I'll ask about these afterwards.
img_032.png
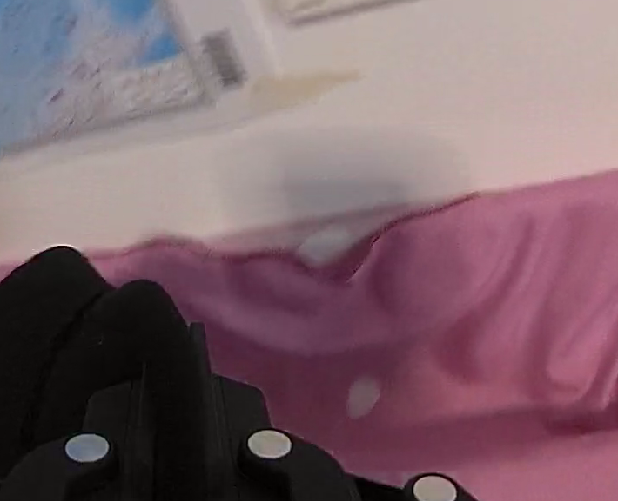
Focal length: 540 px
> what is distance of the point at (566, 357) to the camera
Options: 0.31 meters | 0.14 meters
0.31 meters
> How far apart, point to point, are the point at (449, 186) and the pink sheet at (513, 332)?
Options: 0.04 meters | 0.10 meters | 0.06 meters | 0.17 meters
0.10 meters
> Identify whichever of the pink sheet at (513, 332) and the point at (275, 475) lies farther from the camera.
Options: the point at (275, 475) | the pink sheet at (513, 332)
the pink sheet at (513, 332)
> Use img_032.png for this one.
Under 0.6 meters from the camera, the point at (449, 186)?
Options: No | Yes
Yes
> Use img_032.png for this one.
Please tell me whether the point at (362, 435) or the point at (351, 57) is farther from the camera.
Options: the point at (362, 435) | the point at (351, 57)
the point at (362, 435)
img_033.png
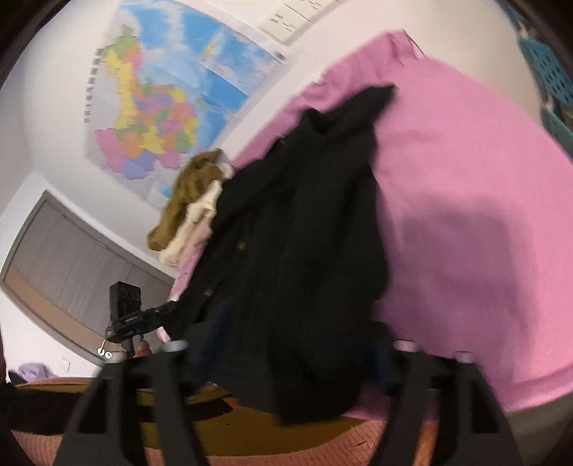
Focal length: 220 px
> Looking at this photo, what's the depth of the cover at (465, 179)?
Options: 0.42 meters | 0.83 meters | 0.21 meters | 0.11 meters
0.11 meters
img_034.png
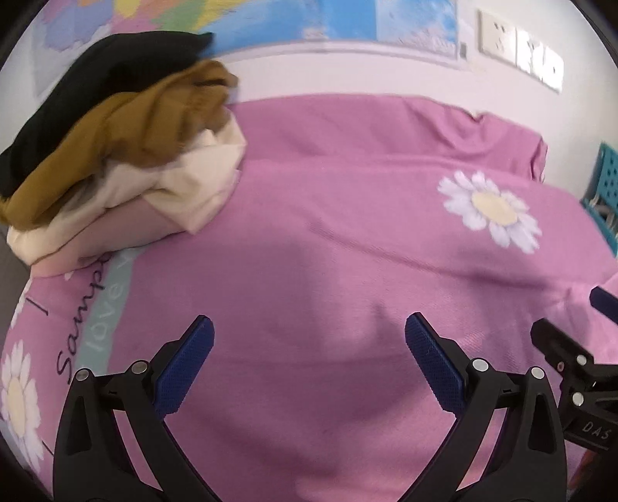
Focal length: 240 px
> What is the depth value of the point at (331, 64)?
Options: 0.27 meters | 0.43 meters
0.27 meters
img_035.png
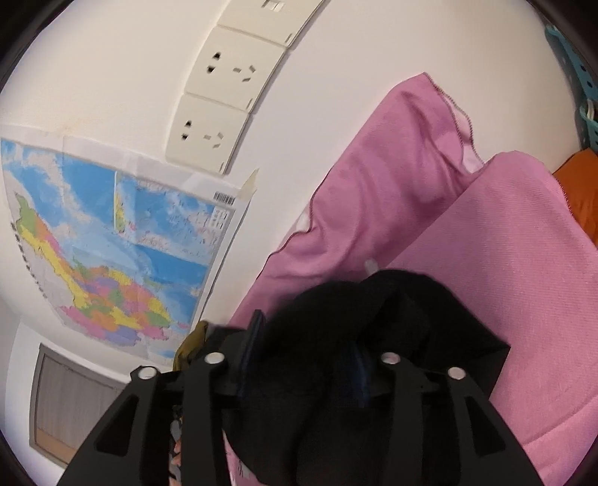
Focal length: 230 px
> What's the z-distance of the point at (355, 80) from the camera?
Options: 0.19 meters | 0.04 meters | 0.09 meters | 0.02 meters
0.19 meters
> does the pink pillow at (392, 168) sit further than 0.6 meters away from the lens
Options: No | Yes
No
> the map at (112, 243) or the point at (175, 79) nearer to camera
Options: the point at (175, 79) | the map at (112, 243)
the point at (175, 79)
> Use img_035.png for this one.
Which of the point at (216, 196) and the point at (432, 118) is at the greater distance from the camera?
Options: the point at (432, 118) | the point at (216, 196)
the point at (216, 196)
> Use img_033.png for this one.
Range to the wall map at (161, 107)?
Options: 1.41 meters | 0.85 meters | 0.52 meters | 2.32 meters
0.52 meters
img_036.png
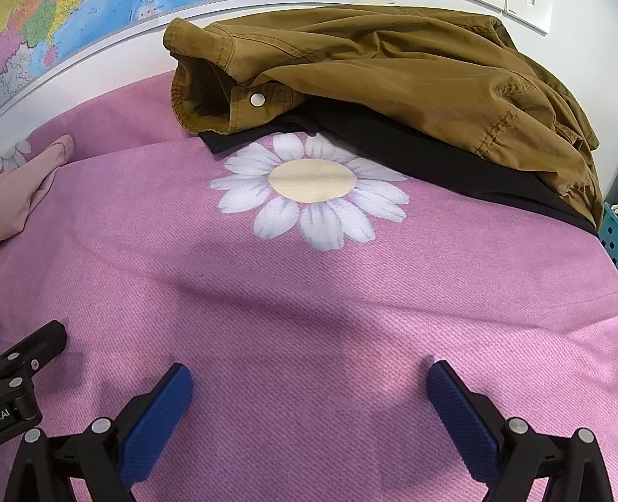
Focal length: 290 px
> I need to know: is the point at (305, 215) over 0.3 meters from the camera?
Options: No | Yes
No
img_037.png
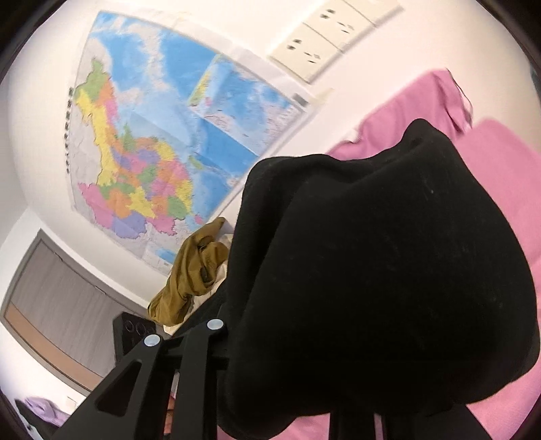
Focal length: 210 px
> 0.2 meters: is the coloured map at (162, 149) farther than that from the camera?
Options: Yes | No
Yes
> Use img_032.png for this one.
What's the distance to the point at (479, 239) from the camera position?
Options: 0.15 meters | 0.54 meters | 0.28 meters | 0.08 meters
0.28 meters
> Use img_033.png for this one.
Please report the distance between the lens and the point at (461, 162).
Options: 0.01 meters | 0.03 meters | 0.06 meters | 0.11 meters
0.11 meters
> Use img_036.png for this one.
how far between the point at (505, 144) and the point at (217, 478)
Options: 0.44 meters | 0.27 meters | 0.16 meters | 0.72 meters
0.27 meters
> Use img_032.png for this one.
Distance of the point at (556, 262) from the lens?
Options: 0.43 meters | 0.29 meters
0.29 meters
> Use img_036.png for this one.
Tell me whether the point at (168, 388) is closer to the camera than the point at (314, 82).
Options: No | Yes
Yes
